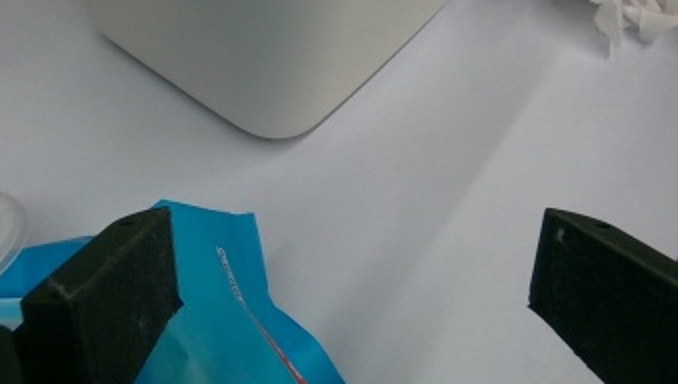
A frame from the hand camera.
Quick one: depth of the surface at (445, 9)?
Options: 35.2 cm | 22.1 cm | 56.1 cm | 13.9 cm
Answer: 35.2 cm
What's the distance from my viewpoint to the surface at (103, 11)?
Options: 23.3 cm | 13.2 cm | 7.5 cm
Answer: 23.3 cm
Is the camera more than 10 cm away from the surface at (401, 153)?
Options: Yes | No
Answer: Yes
Camera distance of the surface at (419, 251)?
Options: 32.3 cm | 22.5 cm | 15.7 cm | 10.9 cm
Answer: 22.5 cm
is the surface at (511, 17) closer than 15 cm to the camera
Options: Yes | No
Answer: No
